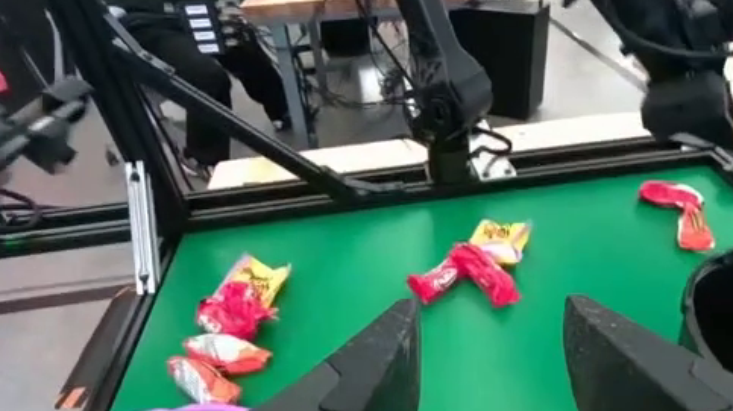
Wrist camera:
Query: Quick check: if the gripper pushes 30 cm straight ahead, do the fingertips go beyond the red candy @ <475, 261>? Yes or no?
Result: No
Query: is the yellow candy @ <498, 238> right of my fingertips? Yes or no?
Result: Yes
